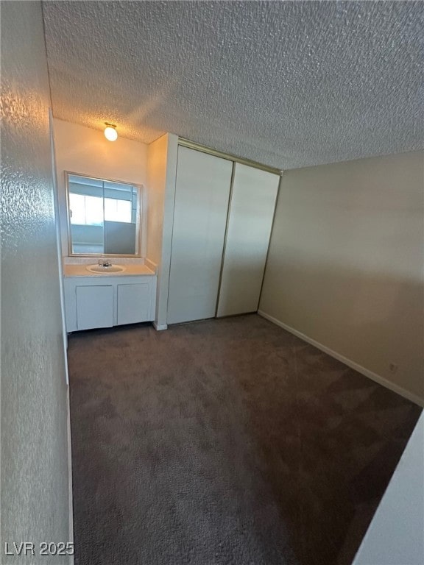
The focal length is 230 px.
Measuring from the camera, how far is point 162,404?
187cm

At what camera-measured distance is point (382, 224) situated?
2.46 meters

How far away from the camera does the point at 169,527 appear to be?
114 centimetres

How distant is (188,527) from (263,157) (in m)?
3.52

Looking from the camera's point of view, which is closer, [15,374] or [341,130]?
[15,374]

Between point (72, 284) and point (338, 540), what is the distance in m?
2.88

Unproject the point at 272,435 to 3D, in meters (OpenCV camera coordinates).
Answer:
(0.46, 1.15, 1.71)

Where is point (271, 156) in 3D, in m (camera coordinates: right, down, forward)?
(0.76, -1.62, 2.92)

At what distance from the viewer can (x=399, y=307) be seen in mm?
2348

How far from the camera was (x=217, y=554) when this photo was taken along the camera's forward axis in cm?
107

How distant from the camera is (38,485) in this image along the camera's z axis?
43cm

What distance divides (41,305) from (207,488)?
141cm

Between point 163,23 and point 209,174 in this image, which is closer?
point 163,23

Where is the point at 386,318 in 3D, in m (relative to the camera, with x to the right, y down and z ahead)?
(1.87, 0.38, 2.44)

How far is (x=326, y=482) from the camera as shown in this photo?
1.43 m

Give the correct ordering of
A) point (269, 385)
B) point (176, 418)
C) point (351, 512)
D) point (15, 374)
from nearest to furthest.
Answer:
point (15, 374)
point (351, 512)
point (176, 418)
point (269, 385)

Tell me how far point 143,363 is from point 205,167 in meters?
2.40

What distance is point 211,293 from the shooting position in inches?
136

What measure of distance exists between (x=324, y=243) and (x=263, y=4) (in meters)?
2.45

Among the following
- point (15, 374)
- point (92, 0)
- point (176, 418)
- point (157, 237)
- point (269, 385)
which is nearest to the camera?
point (15, 374)

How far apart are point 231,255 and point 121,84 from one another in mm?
2264

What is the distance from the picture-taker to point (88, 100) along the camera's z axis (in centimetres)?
195

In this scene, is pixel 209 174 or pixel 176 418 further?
pixel 209 174
